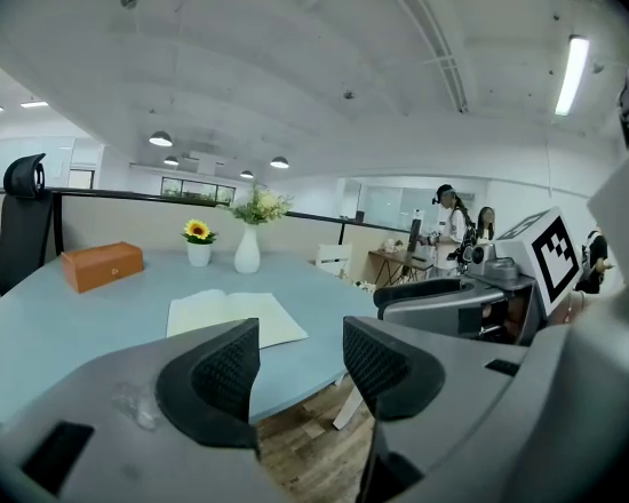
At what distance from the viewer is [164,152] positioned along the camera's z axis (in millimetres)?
3848

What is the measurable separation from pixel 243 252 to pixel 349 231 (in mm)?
1103

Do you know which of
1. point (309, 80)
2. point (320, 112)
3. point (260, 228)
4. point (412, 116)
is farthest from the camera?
point (320, 112)

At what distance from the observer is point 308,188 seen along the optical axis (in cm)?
504.2

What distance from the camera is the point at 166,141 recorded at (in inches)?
96.41

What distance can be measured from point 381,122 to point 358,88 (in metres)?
1.060

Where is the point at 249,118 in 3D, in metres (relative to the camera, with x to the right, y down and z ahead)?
(-1.650, -3.467, 3.560)

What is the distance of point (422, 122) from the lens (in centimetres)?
267.4

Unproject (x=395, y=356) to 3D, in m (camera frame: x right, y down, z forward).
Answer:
(0.030, 0.040, 0.058)

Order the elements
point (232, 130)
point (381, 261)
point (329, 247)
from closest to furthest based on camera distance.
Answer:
1. point (329, 247)
2. point (381, 261)
3. point (232, 130)

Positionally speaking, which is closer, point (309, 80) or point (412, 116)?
point (309, 80)

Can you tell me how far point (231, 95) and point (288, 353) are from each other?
4.674 m

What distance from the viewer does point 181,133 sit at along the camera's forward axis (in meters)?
3.472

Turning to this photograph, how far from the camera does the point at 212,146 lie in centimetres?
455.5

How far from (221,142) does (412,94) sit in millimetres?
5412

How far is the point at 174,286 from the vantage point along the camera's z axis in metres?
0.426

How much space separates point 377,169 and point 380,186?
112.9 cm

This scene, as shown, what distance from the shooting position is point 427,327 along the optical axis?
0.118 m

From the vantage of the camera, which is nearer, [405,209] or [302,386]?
[302,386]

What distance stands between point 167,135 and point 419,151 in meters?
5.253

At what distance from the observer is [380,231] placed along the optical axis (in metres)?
1.941

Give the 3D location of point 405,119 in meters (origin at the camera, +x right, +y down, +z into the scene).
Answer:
(2.004, -2.759, 2.881)

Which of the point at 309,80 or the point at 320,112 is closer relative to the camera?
the point at 309,80
